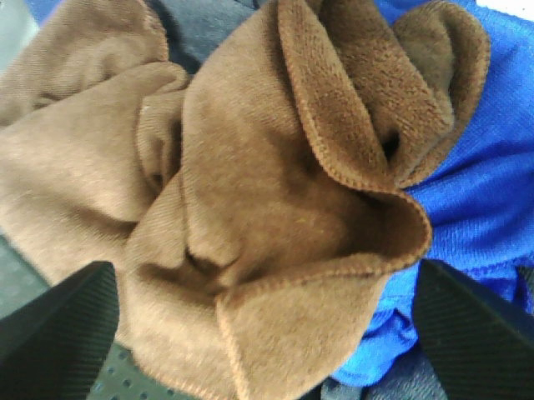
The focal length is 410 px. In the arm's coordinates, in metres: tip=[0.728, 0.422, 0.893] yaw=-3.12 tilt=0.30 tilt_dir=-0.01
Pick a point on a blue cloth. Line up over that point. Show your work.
Blue cloth: at (484, 182)
Where the gripper would land: (297, 225)
Gap right in the picture ≈ 0.066 m
Gap up in the picture ≈ 0.019 m
Picture right, in the arm's axes = (cos(yaw), sin(yaw)) = (cos(-3.12), sin(-3.12)) = (-1.000, -0.022)
Picture up, in the arm's axes = (-sin(yaw), cos(yaw)) = (0.022, -1.000)
Move = gap right × picture right + gap up × picture up = 0.066 × (-1.000, -0.022) + 0.019 × (0.022, -1.000) = (-0.066, -0.020) m
Goal = tip + move = (0.728, 0.422) + (-0.066, -0.020) = (0.662, 0.402) m
Length of the move = √((-0.066)² + (-0.020)²) = 0.069 m
Lined up before moving (within 0.02 m)? 0.069 ≥ 0.02, so no
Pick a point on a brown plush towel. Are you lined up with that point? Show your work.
Brown plush towel: at (250, 200)
Where the gripper would land: (297, 225)
Gap right in the picture ≈ -0.020 m
Gap up in the picture ≈ 0.006 m
Picture right, in the arm's axes = (cos(yaw), sin(yaw)) = (cos(-3.12), sin(-3.12)) = (-1.000, -0.022)
Picture up, in the arm's axes = (-sin(yaw), cos(yaw)) = (0.022, -1.000)
Move = gap right × picture right + gap up × picture up = -0.020 × (-1.000, -0.022) + 0.006 × (0.022, -1.000) = (0.020, -0.006) m
Goal = tip + move = (0.728, 0.422) + (0.020, -0.006) = (0.748, 0.416) m
Length of the move = √(0.020² + (-0.006)²) = 0.021 m
Lined up (within 0.02 m)? 0.021 ≥ 0.02, so no
